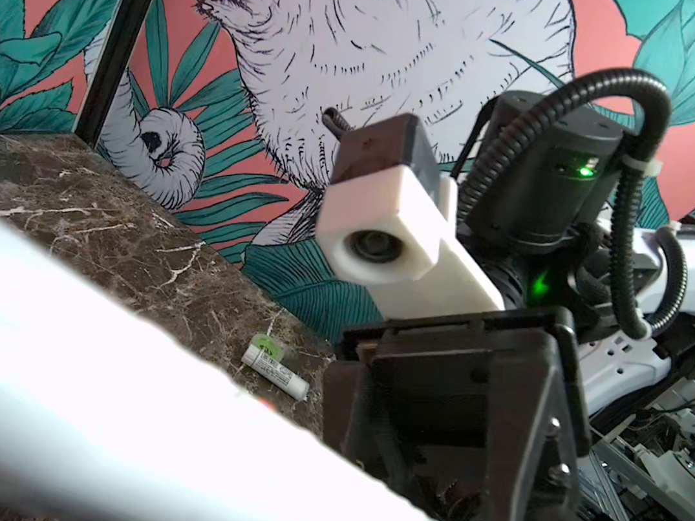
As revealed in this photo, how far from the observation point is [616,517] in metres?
0.902

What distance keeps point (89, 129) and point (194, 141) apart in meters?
0.206

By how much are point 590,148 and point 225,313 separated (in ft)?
1.760

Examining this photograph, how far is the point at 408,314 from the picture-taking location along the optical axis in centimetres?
19.0

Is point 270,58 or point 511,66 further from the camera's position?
point 270,58

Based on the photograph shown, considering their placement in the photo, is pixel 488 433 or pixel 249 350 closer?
pixel 488 433

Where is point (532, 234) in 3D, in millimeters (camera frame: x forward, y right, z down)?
(215, 87, -11)

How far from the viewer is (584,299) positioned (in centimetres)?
25.2

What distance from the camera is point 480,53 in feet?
2.170

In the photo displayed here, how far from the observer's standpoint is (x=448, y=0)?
2.145 feet

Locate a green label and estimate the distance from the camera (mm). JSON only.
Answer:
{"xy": [267, 346], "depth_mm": 621}

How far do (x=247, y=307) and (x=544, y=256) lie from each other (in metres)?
0.505

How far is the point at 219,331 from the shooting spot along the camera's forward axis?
23.11 inches

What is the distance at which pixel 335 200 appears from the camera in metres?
0.144

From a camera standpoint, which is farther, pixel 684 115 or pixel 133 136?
pixel 133 136

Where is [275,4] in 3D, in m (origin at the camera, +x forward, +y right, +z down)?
(0.705, -0.118, -0.379)

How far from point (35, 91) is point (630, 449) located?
1525 mm

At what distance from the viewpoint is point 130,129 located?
808 mm
